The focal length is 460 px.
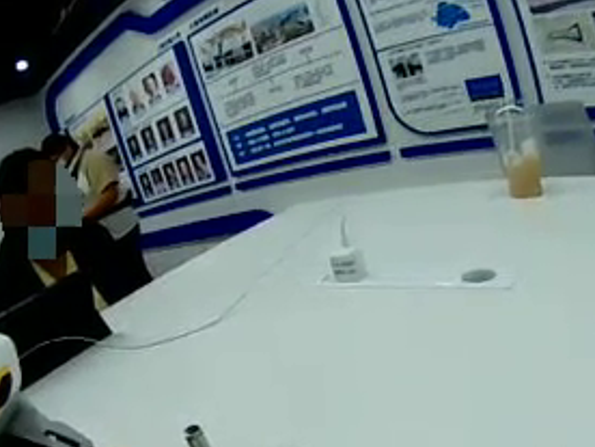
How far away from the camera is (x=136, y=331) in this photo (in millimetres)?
652

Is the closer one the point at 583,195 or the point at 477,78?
the point at 583,195

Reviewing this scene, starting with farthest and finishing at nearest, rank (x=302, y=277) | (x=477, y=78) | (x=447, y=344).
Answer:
(x=477, y=78), (x=302, y=277), (x=447, y=344)

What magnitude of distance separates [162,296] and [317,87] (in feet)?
6.591

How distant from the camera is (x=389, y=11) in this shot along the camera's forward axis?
2.132 meters

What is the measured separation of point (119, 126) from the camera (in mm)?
3731

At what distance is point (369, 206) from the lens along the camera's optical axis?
1.055 metres

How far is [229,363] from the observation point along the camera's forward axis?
1.481 ft

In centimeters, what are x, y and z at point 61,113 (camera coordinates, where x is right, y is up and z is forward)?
(-243.9, 129.8, 428.0)

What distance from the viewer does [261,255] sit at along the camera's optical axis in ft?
2.825

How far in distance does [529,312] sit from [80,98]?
4462 mm

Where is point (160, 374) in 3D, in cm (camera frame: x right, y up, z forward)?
(-15.6, -16.4, 47.3)

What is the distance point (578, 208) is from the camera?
656 millimetres

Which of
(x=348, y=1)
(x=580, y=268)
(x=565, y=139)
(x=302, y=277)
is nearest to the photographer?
(x=580, y=268)

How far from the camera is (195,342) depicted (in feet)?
1.760

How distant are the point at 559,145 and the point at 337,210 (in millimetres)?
1032

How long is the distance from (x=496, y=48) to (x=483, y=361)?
199.1 centimetres

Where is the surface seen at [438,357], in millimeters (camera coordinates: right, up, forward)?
(118, -107, 351)

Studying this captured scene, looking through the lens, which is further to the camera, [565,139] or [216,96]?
[216,96]

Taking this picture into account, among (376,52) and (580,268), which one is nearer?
(580,268)

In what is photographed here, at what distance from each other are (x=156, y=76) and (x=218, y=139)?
0.780 meters

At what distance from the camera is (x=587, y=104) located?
1716mm

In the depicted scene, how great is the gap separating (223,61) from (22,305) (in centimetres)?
258.7
